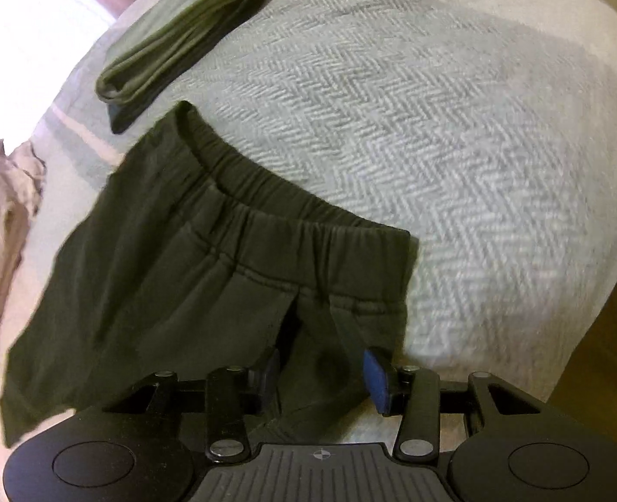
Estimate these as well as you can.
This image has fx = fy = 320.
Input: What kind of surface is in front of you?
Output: It is a soft surface covered with a pale grey herringbone-patterned fabric.
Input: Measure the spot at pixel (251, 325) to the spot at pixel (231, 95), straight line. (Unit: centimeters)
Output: 26.5 centimetres
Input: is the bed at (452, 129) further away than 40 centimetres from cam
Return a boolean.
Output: False
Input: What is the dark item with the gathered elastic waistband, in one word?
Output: Shorts
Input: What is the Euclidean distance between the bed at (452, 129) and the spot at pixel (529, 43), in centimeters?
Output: 14.4 centimetres
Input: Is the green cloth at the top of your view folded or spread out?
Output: It is folded.
